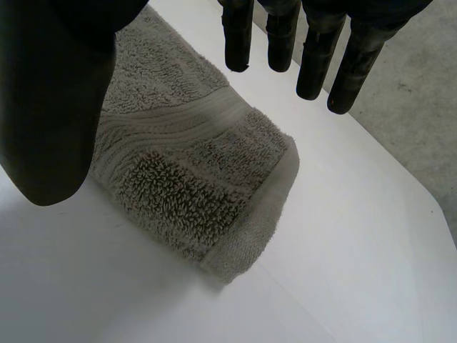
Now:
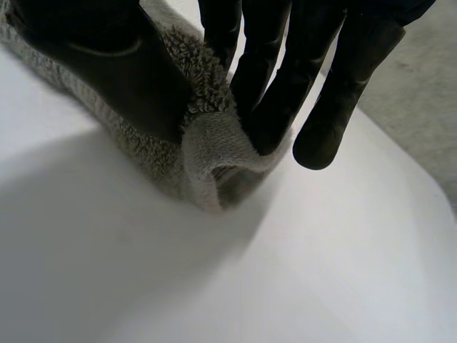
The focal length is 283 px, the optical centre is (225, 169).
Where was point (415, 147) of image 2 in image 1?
[413, 163]
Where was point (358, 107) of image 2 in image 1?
[359, 123]
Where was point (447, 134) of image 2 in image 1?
[444, 152]
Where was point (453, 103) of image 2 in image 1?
[450, 122]
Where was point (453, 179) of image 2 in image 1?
[449, 194]
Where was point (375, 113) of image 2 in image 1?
[375, 129]
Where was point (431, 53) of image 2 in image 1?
[429, 75]
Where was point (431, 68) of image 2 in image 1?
[429, 89]
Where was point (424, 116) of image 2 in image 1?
[422, 134]
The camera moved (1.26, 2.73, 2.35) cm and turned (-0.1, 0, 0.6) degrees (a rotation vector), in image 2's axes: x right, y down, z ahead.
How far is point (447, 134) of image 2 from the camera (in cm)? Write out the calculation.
Same point in image 1: (444, 152)
Lens distortion: small
Corrected for the turn = (444, 152) rotated by (0.1, 0, -0.6) degrees = (444, 149)
Disparity in y = 149 - 134 = 15 px
Pixels from centre = 149 - 169 = -20 px
Depth = (focal length * move down - pixels from centre * move ahead) / disparity = (283 * 2.73 - (-20) * 2.35) / 15 = (772.59 - (-47)) / 15 = 819.59 / 15 = 54.6 cm
